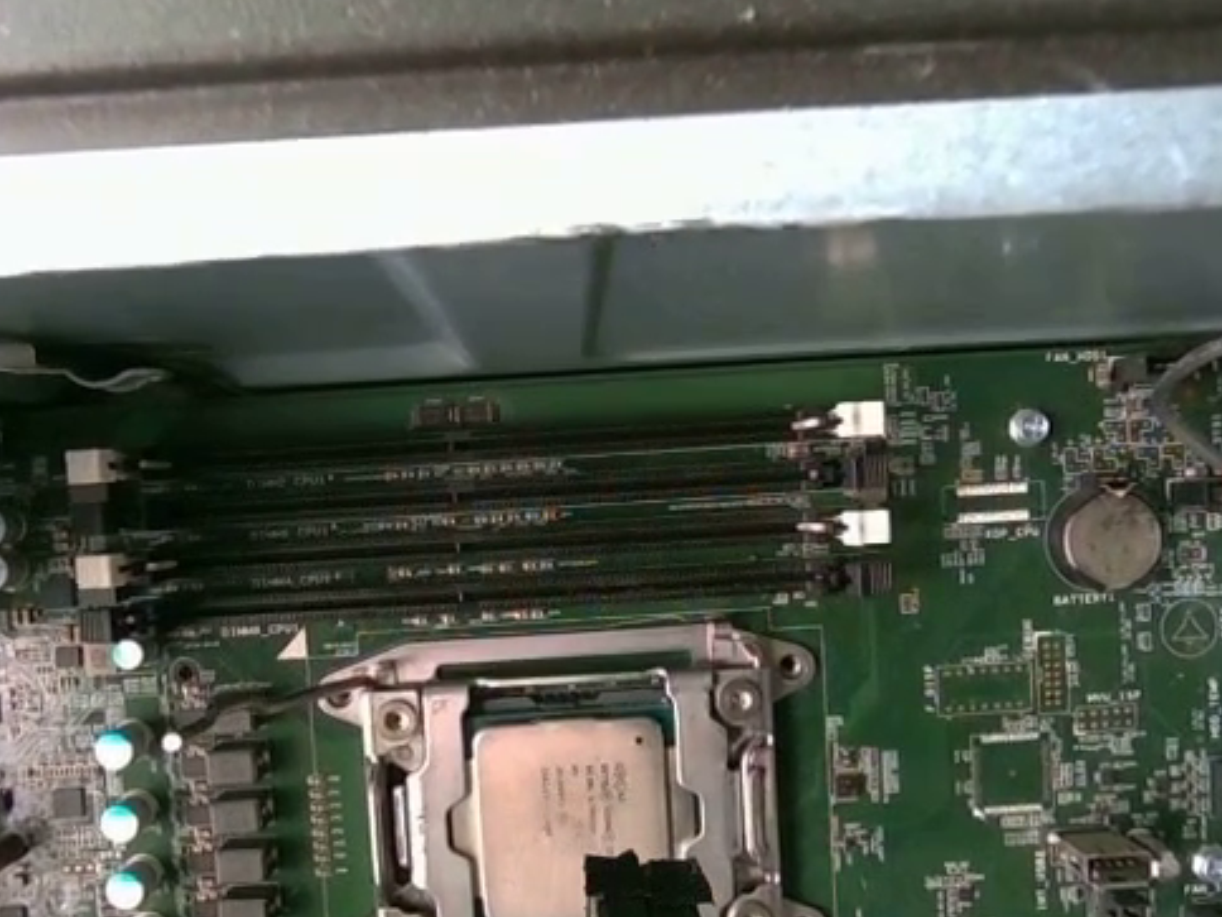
Operator: Picture-wise, does getting the socket seen at (x=574, y=791) to the coin battery seen at (x=1104, y=541) require moving it down or up?
Robot: Up.
Operator: Determine if the coin battery seen at (x=1104, y=541) sits right or left of the socket seen at (x=574, y=791) in the picture.
Robot: Right.
Operator: Is the width of the coin battery seen at (x=1104, y=541) under 1 cm? Write 1 for yes and 0 for no.
Robot: 0
